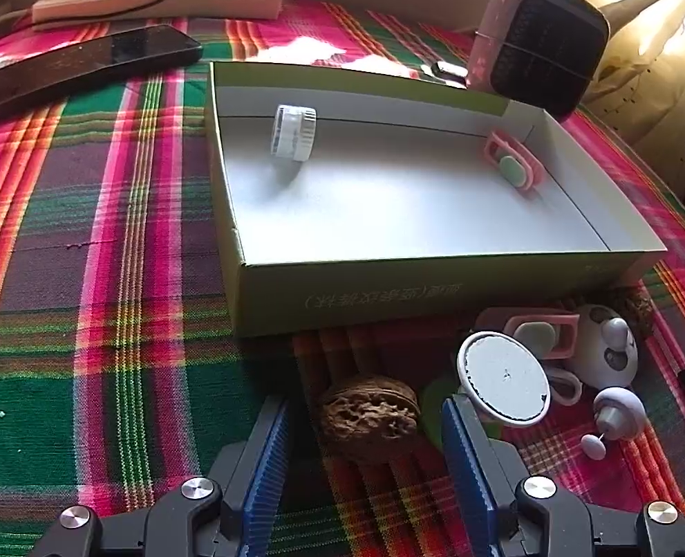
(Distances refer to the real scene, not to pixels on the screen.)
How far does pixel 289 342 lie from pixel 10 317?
0.106 metres

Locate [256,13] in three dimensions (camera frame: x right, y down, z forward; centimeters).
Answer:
(-8.8, -26.3, 35.9)

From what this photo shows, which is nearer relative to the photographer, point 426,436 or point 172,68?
point 426,436

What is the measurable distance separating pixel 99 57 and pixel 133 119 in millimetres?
81

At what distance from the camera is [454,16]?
543mm

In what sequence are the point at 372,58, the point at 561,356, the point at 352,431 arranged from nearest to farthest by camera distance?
1. the point at 352,431
2. the point at 561,356
3. the point at 372,58

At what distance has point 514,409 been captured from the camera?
0.364ft

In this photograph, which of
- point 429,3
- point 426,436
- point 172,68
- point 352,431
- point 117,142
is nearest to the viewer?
point 352,431

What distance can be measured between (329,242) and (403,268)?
0.167 feet

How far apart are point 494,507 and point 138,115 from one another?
9.61 inches

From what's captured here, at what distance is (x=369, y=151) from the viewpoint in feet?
0.766

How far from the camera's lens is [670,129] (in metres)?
0.649

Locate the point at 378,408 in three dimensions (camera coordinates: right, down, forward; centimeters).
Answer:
(1.0, 3.6, 11.3)

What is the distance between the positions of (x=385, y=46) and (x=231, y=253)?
14.25 inches

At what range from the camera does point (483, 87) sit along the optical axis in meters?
0.331

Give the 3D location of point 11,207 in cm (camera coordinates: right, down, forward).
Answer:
(-15.1, -3.4, 14.9)

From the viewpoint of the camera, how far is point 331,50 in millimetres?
336

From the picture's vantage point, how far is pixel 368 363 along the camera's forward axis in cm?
14.7

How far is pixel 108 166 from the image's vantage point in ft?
0.590

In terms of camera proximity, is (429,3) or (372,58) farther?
(429,3)

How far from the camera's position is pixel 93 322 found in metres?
0.129

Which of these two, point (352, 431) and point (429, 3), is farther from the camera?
point (429, 3)

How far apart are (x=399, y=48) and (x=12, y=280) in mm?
406
